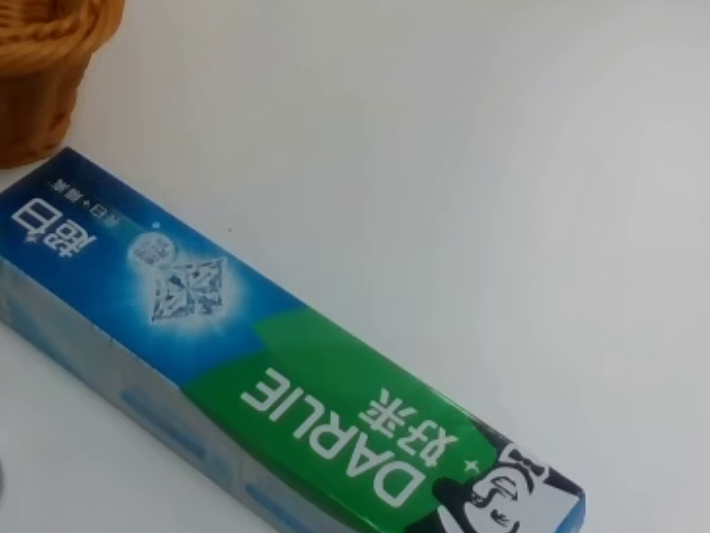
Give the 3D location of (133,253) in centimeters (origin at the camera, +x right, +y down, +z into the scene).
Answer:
(-7.9, -0.5, 42.1)

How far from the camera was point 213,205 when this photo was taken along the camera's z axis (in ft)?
1.626

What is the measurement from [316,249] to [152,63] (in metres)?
0.132

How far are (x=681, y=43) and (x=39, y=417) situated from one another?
0.351 meters

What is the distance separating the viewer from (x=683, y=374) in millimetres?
459

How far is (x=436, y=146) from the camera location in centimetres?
52.7

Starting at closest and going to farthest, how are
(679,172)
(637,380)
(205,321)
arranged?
(205,321) → (637,380) → (679,172)

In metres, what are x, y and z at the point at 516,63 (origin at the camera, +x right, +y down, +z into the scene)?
(0.075, -0.095, 0.567)

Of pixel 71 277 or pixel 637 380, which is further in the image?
pixel 637 380

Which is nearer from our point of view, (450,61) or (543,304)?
(543,304)

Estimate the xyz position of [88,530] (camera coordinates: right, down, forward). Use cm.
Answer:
(-9.1, 9.0, 39.6)

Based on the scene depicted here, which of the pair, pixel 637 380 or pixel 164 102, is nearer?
pixel 637 380

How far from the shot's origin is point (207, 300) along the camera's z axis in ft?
1.346

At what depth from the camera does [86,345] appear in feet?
1.357

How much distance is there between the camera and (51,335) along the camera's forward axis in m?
0.427

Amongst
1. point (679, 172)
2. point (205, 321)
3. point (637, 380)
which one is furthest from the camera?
point (679, 172)

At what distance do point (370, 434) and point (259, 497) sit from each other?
0.149 ft

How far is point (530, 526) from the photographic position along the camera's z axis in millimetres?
364

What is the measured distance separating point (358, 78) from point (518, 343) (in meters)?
0.159

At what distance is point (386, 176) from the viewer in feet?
1.686

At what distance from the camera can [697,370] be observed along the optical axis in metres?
0.461

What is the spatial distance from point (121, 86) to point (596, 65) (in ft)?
0.722

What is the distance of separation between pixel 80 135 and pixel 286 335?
0.168 m
